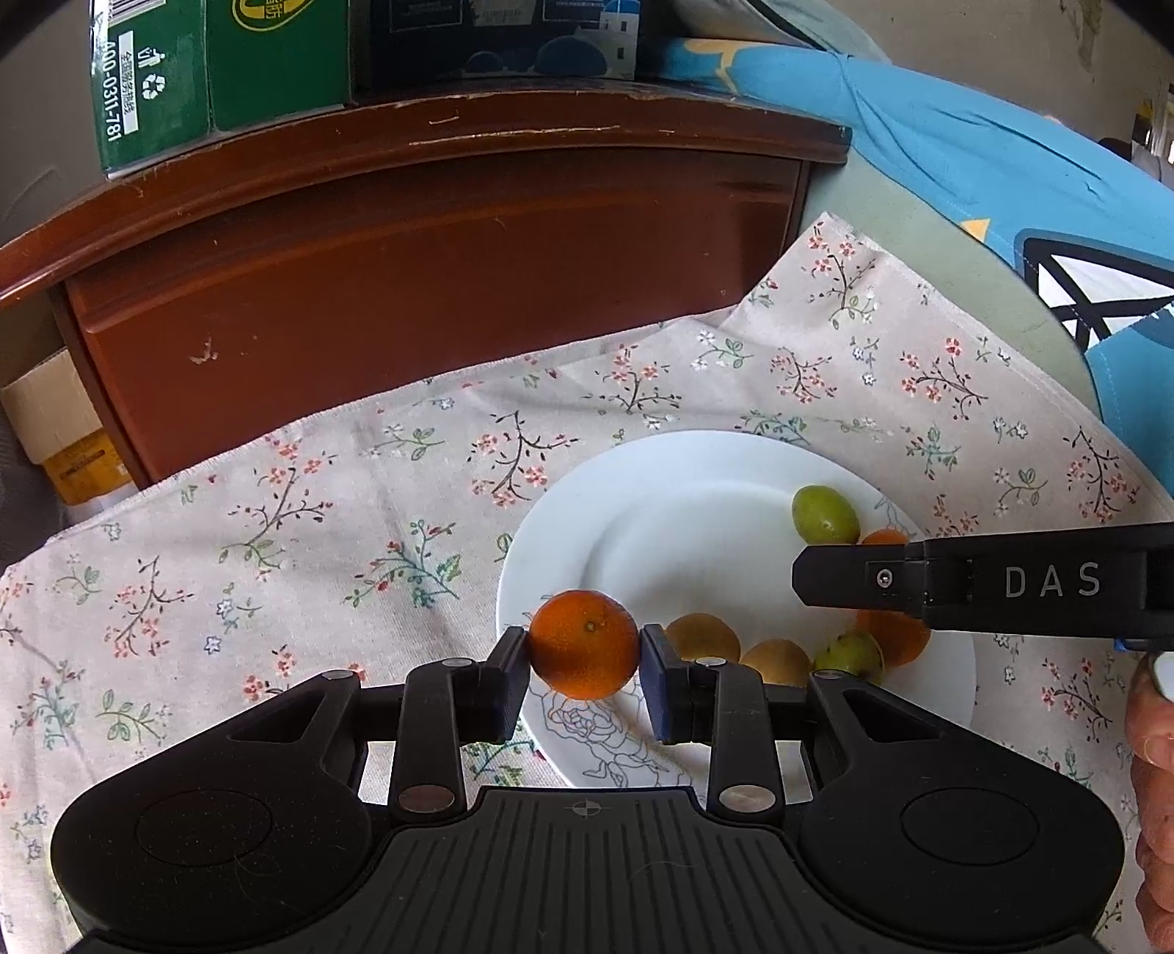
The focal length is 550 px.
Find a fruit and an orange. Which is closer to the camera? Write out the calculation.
Fruit: at (825, 518), depth ~ 22.7 cm
Orange: at (585, 641), depth ~ 14.1 cm
Compare the depths: 14.1 < 22.7
Closer: orange
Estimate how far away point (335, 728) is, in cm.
7.7
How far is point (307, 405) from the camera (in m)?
0.265
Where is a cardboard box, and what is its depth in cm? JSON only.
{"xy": [503, 41], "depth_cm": 33.8}
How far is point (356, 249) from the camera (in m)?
0.220
